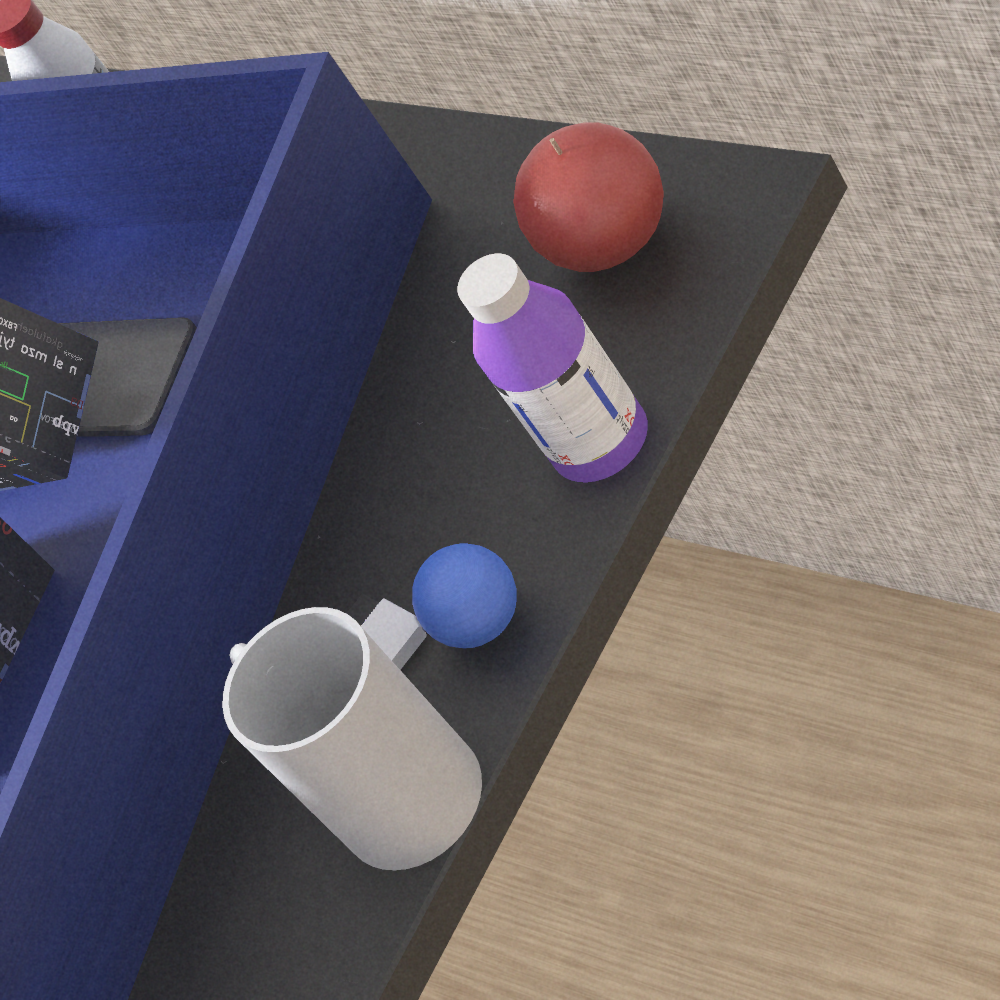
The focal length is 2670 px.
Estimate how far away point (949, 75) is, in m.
1.606
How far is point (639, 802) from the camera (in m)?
2.276
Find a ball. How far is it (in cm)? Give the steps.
Location: (464, 595)
Endpoints: (427, 559), (501, 632)
Size in pixels = √((501 − 427)² + (632 − 559)²) = 104 px
Real size ≈ 4.8 cm
Distance from the camera = focal length × real size ÷ size in pixels = 2670 × 4.8 ÷ 104 = 123.2 cm
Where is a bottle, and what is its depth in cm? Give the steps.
Location: (551, 371)
Endpoints: (503, 397), (592, 334)
Size in pixels = √((592 − 503)² + (397 − 334)²) = 109 px
Real size ≈ 5.0 cm
Distance from the camera = focal length × real size ÷ size in pixels = 2670 × 5.0 ÷ 109 = 122.5 cm
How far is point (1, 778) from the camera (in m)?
1.341
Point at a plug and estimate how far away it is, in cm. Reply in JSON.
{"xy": [389, 627], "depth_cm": 127.3}
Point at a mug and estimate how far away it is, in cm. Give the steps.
Location: (365, 757)
Endpoints: (256, 635), (447, 848)
Size in pixels = √((447 − 256)² + (848 − 635)²) = 286 px
Real size ≈ 13.1 cm
Distance from the camera = focal length × real size ÷ size in pixels = 2670 × 13.1 ÷ 286 = 122.3 cm
